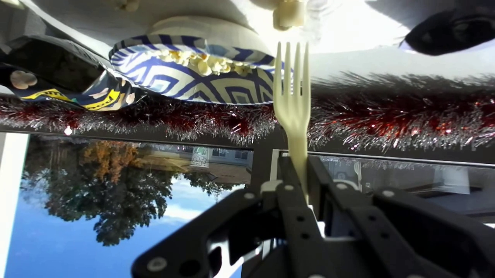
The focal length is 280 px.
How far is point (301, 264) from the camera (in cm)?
7.4
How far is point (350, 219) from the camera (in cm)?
10.0
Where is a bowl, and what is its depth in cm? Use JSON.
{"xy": [216, 33], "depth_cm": 17.6}
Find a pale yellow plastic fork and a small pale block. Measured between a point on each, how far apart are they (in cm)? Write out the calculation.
Pale yellow plastic fork: pixel (294, 104), depth ≈ 16.7 cm
Small pale block: pixel (291, 15), depth ≈ 16.8 cm
Gap across the image ≈ 5.3 cm
Depth gap = 16.8 − 16.7 = 0.1 cm
Total distance = √(gap across the image² + depth gap²) = √(5.3² + 0.1²) = 5.3 cm
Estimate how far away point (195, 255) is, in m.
0.09
